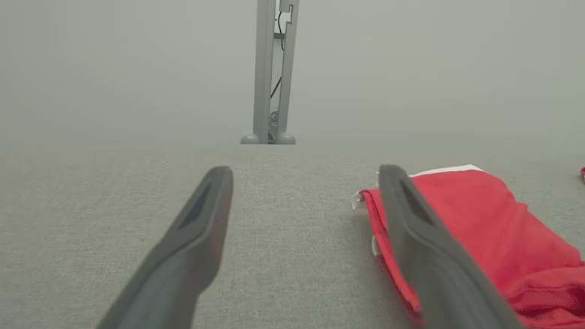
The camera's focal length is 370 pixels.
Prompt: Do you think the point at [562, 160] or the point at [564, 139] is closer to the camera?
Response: Should be the point at [562, 160].

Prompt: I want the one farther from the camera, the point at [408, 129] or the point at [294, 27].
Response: The point at [408, 129] is more distant.

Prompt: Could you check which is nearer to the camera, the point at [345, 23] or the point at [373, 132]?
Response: Should be the point at [345, 23].

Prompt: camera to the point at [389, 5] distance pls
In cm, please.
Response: Close to 67.0 cm.

